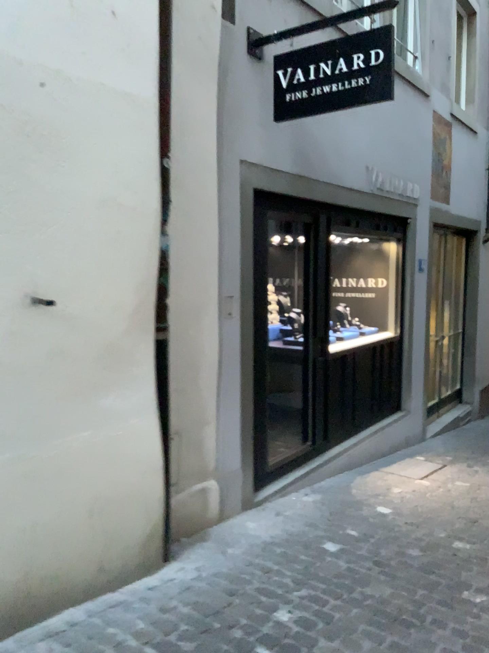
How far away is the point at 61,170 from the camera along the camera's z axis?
2018mm

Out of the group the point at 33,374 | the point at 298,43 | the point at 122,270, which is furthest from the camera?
the point at 298,43

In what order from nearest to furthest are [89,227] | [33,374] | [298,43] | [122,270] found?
[33,374] → [89,227] → [122,270] → [298,43]

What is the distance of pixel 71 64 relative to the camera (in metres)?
2.02

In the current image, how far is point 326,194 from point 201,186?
1515 millimetres

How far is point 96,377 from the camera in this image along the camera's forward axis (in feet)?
7.40

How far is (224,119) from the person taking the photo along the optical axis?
3225 mm

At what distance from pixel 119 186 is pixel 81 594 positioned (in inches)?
67.3

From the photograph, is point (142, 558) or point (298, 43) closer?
point (142, 558)

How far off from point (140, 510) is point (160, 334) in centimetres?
82

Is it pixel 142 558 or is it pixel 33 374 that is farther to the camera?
pixel 142 558

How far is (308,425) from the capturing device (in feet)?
14.7

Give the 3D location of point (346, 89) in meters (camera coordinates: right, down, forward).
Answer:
(0.58, -1.29, 3.06)

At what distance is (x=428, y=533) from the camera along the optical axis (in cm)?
348

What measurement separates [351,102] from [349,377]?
2.59 metres

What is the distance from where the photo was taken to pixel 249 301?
3580mm

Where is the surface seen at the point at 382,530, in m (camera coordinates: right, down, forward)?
(0.87, 1.33, 3.44)

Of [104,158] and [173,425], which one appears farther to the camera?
[173,425]

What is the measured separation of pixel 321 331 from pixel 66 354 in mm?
2689

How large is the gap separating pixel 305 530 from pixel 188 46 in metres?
2.83

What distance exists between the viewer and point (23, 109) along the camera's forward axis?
1.88 meters

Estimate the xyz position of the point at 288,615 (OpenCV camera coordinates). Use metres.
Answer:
(0.19, 1.27, 2.35)

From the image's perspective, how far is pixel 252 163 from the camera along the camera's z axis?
11.5ft
